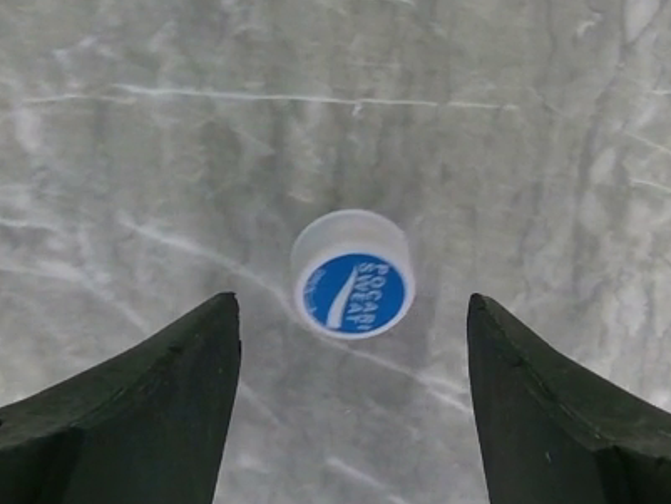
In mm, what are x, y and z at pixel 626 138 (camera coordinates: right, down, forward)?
(71, -28, 155)

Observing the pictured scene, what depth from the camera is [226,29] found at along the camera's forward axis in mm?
137

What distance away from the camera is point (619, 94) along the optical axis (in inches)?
5.83

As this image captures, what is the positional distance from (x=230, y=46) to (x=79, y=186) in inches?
1.97

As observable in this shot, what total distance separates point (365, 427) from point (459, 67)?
11.7cm

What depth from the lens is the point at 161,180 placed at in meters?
0.16

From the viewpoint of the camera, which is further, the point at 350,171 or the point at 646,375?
the point at 646,375

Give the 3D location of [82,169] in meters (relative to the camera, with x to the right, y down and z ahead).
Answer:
(-0.058, -0.019, 0.154)

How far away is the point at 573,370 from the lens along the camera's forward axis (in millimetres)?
97

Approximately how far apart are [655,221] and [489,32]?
7.1 centimetres

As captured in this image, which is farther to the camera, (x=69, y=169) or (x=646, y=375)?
(x=646, y=375)

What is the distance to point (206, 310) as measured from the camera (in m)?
0.13

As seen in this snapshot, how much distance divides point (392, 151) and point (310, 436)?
0.10m

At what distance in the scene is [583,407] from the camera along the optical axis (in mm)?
82

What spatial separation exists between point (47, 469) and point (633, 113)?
0.462ft

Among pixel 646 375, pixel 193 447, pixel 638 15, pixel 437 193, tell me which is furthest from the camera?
pixel 646 375

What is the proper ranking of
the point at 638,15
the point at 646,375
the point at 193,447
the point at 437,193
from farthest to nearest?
the point at 646,375 → the point at 437,193 → the point at 638,15 → the point at 193,447

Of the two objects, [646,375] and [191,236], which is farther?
[646,375]

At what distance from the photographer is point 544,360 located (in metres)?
0.10

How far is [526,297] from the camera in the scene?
0.594 ft

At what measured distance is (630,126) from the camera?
6.02 inches

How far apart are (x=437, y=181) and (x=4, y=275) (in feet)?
0.36

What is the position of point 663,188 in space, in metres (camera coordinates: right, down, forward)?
(0.084, -0.016, 0.163)
